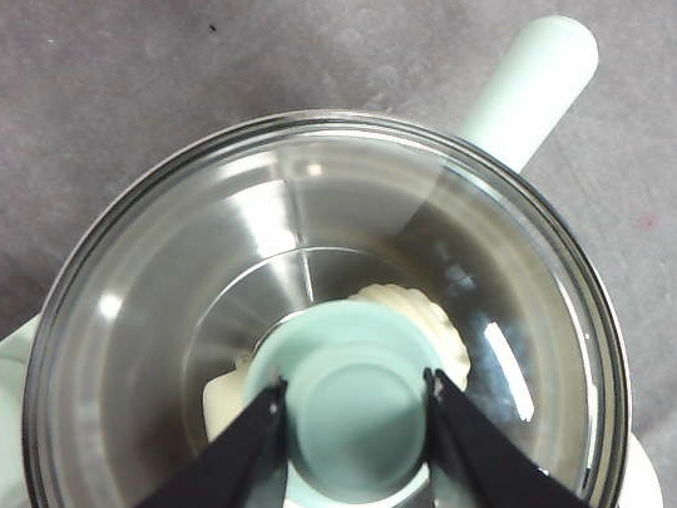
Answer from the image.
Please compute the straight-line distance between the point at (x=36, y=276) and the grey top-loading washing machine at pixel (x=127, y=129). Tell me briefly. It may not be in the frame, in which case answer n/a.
n/a
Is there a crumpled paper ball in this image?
No
i need the depth for the ridged bun
Tell me briefly. It may not be in the frame, in which case answer n/a.
It's 179 mm away.
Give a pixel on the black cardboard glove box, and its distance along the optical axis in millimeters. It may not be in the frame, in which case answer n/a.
n/a
